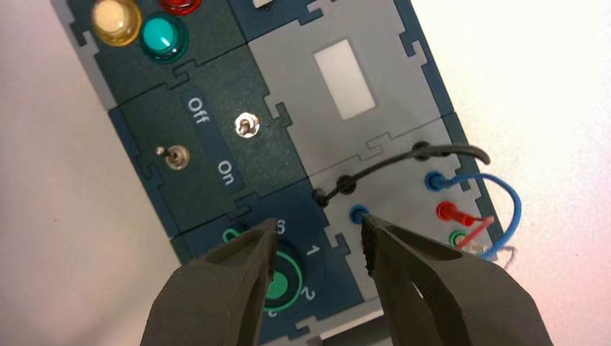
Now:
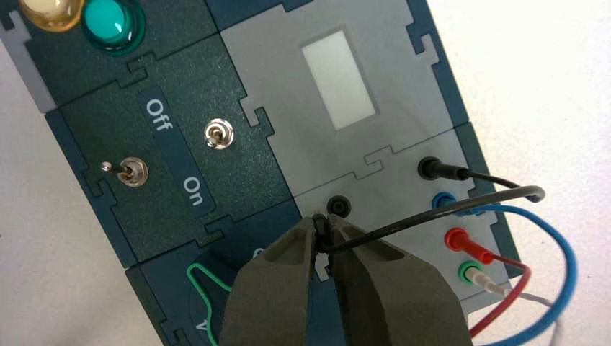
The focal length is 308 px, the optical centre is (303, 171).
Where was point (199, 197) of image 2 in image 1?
[230, 178]
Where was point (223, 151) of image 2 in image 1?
[250, 138]
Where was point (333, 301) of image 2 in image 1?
[343, 265]
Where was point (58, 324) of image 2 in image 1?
[103, 298]
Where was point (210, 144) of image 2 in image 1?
[240, 133]
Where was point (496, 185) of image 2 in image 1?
[477, 162]
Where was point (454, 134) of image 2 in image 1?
[441, 122]
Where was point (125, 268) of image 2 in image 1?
[170, 238]
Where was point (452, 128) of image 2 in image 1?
[439, 117]
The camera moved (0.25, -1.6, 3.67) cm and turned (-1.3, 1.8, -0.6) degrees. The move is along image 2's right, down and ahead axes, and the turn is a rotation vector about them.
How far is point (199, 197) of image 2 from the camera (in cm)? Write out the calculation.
Same point in image 1: (230, 178)
Lens distortion: small
Corrected for the turn = (230, 178) rotated by (1.3, -1.8, 0.6) degrees = (220, 170)
Parallax in y = 170 - 197 = -27 px
Pixels from centre = 170 - 171 = -1 px
Depth = (focal length * move down - pixels from centre * move ahead) / parallax = (308 * (-1.6) - (-1) * 3.67) / (-27) = (-492.8 - (-3.67)) / (-27) = -489.13 / (-27) = 18.1 cm
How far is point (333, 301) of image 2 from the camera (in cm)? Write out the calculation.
Same point in image 1: (343, 265)
Lens distortion: small
Corrected for the turn = (343, 265) rotated by (1.3, -1.8, 0.6) degrees = (332, 257)
Parallax in y = 257 - 301 = -44 px
Pixels from centre = 257 - 171 = 86 px
Depth = (focal length * move down - pixels from centre * move ahead) / parallax = (308 * (-1.6) - 86 * 3.67) / (-44) = (-492.8 - 315.62) / (-44) = -808.42 / (-44) = 18.4 cm
